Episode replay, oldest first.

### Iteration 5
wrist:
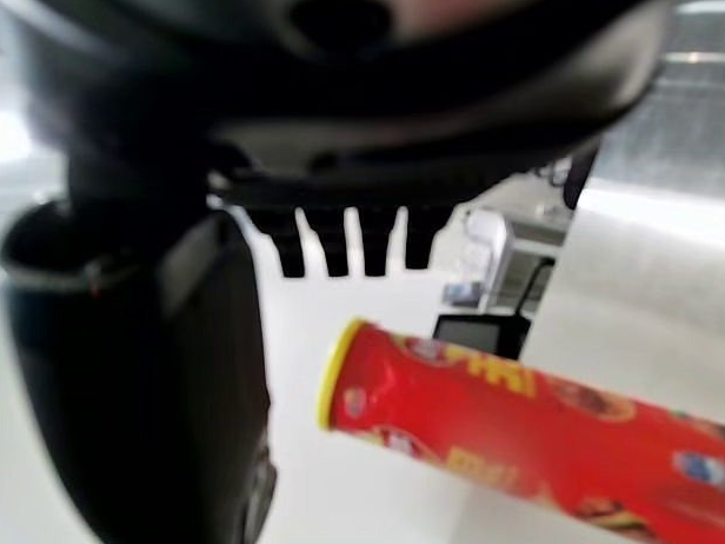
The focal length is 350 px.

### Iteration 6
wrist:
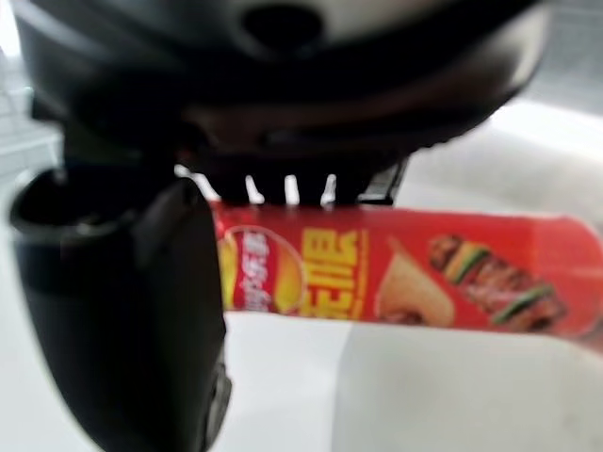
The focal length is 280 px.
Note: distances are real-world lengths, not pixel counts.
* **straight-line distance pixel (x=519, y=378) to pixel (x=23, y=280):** 199mm
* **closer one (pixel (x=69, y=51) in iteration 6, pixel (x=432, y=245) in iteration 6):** pixel (x=69, y=51) in iteration 6
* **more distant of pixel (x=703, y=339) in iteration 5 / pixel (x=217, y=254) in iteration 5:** pixel (x=703, y=339) in iteration 5
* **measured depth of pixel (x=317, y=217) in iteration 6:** 117mm
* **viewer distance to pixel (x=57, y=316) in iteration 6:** 67mm
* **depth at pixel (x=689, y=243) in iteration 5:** 260mm
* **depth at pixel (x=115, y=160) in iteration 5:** 63mm
